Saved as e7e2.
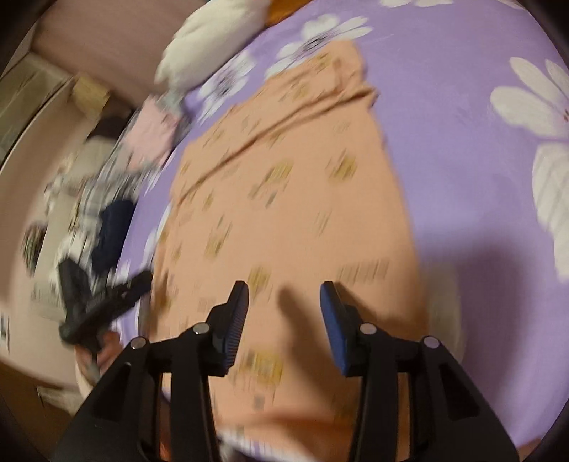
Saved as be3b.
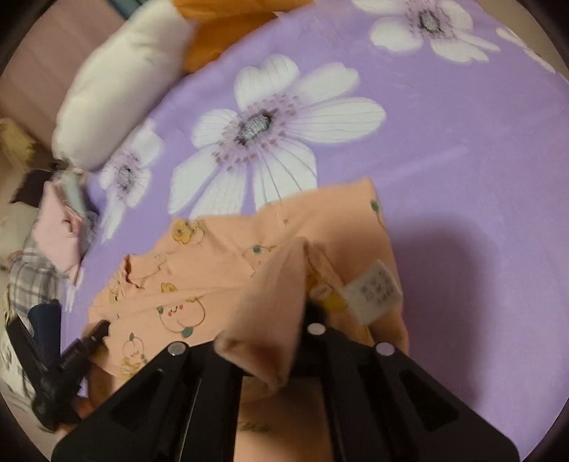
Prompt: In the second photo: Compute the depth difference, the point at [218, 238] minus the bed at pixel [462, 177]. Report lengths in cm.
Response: 5.0 centimetres

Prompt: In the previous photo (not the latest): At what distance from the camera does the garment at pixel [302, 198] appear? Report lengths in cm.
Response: 17.0 centimetres

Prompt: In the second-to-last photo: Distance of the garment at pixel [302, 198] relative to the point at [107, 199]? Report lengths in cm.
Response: 107.4 centimetres

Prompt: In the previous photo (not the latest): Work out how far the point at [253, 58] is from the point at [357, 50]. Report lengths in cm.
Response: 36.1 centimetres

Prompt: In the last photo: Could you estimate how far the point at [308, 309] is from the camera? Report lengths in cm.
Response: 9.3 centimetres

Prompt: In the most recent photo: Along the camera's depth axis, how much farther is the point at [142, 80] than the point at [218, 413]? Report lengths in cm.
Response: 17.9 centimetres

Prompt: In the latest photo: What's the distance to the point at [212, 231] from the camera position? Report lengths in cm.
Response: 14.9 centimetres

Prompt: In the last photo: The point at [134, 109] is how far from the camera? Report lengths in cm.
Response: 26.0 centimetres

